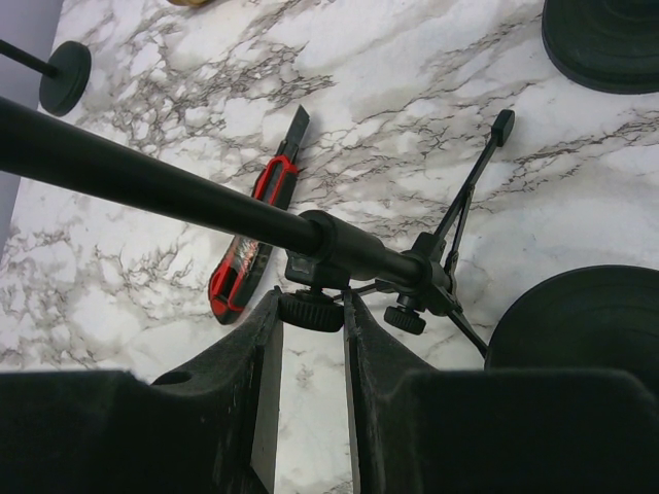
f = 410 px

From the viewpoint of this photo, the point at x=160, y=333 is 15.3 inches away.
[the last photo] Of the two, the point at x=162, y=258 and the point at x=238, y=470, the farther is the point at x=162, y=258.
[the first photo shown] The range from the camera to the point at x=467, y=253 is 10.1 inches.
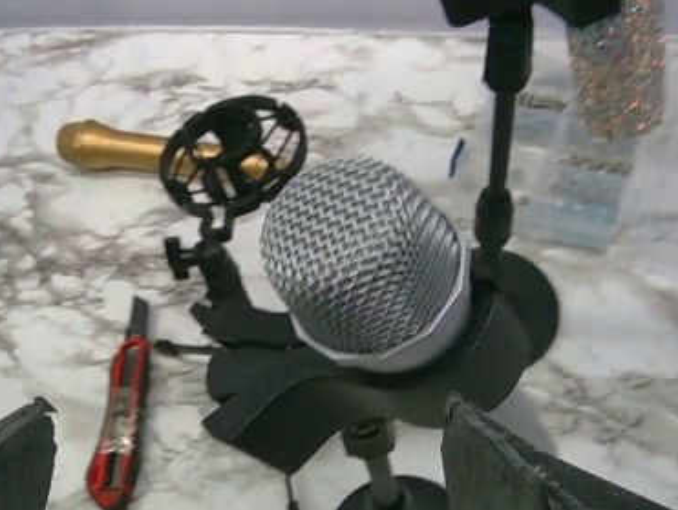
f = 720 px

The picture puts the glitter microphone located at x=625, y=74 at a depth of 13.1 inches.
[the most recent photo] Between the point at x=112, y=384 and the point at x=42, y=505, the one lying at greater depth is the point at x=112, y=384.
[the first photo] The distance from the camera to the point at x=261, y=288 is 13.2 inches.
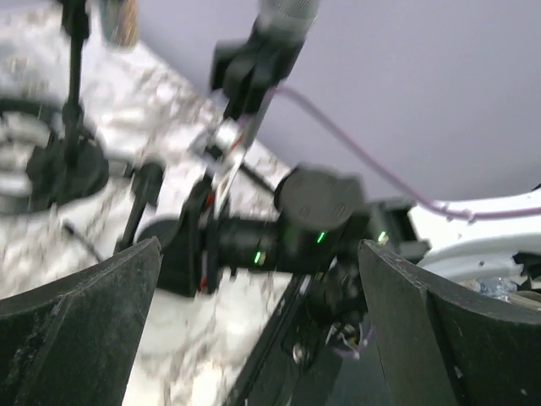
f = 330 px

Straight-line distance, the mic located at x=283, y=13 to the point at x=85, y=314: 10.0 inches.
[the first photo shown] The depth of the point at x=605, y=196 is 8.8 inches.
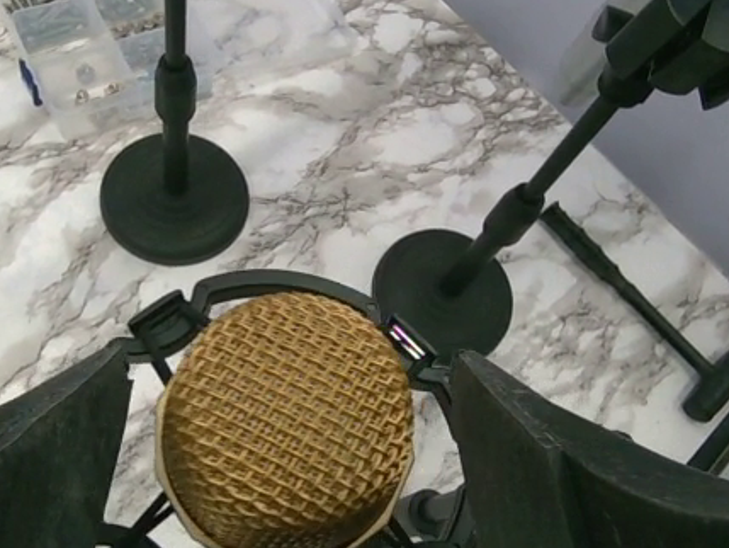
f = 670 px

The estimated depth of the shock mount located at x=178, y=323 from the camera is 6.7 inches.
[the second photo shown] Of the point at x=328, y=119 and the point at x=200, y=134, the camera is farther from the point at x=328, y=119.
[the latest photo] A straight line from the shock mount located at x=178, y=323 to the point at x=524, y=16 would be 22.9 inches long.
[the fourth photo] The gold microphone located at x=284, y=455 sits 3.9 inches from the camera.
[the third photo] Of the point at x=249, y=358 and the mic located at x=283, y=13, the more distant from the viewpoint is the point at x=249, y=358.
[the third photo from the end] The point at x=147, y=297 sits 24.8 inches from the camera.
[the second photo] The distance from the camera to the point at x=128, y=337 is 23.2 inches.
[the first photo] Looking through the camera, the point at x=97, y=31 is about 22.3 inches away.
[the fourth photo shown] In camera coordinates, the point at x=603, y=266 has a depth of 22.0 inches.
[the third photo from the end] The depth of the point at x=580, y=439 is 20.1 inches.
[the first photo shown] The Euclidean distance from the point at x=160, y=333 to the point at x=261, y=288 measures 5.1 inches.
